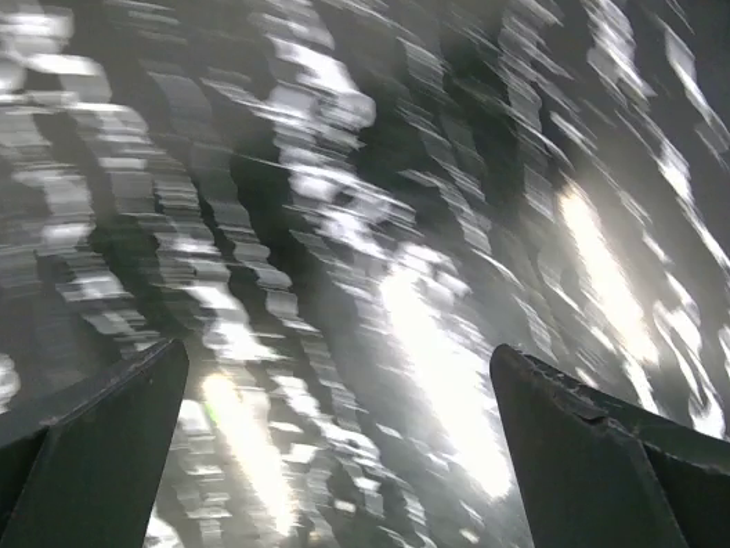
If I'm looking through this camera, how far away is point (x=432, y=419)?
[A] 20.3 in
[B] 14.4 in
B
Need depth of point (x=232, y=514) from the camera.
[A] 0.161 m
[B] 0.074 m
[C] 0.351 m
C
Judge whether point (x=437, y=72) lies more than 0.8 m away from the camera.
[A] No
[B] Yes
A
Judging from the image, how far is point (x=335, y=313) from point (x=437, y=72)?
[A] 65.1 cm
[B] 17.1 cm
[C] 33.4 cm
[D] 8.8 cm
B
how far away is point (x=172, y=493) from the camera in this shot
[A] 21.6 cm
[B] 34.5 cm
B
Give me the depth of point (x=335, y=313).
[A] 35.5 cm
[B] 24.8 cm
A
